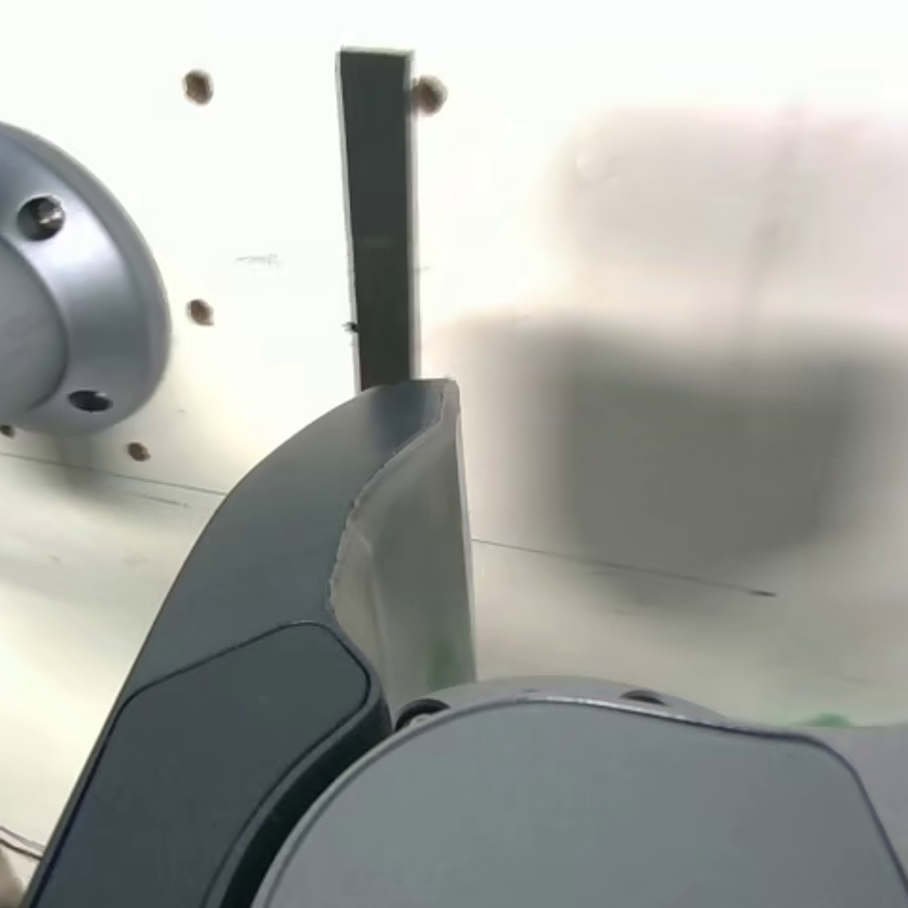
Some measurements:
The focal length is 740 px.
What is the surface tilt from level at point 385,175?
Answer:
1 degree.
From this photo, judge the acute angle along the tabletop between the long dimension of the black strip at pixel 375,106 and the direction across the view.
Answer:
89 degrees.
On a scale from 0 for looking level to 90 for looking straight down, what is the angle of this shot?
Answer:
55 degrees.
